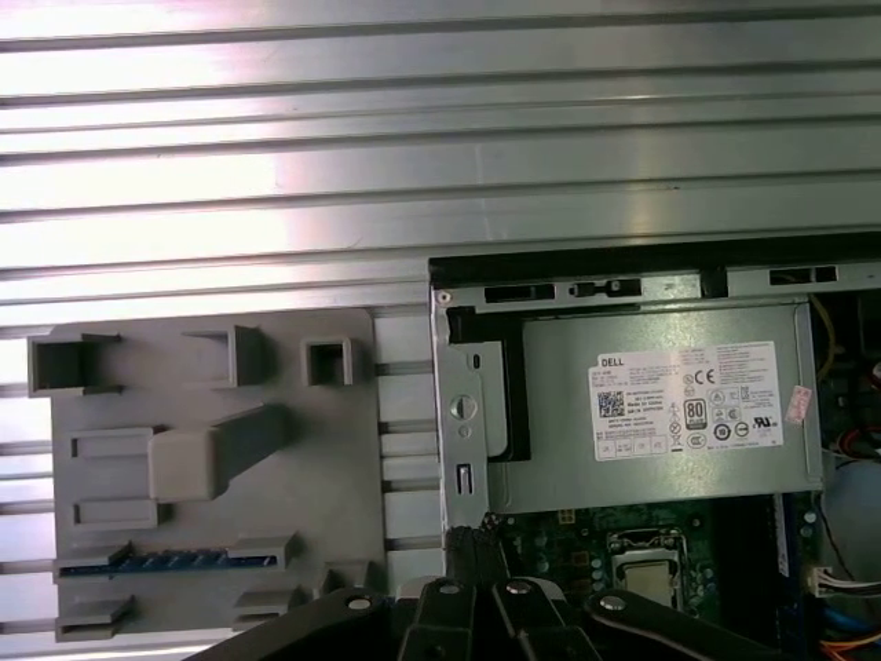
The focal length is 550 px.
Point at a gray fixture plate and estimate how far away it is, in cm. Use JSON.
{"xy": [317, 489], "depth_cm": 36.5}
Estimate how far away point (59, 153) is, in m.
0.38
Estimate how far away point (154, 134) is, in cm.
37.7
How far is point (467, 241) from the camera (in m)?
0.38
